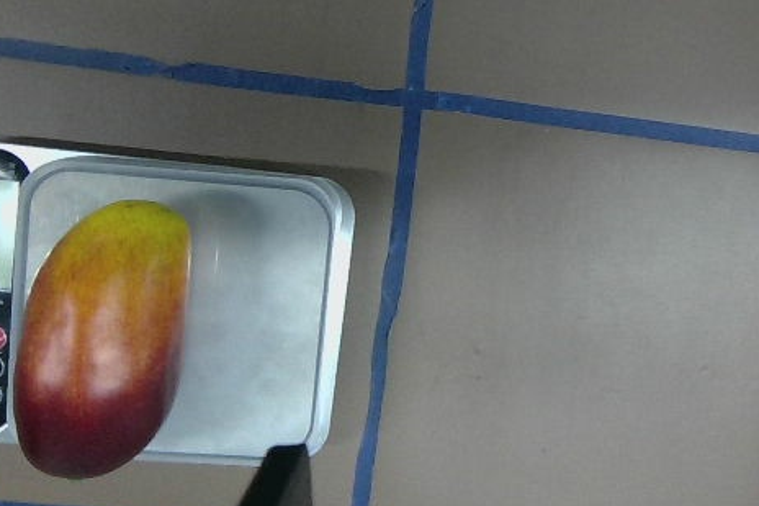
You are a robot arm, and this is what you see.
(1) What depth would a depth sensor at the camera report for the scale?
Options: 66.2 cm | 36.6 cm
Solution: 36.6 cm
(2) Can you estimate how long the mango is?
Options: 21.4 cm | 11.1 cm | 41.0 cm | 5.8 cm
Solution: 11.1 cm
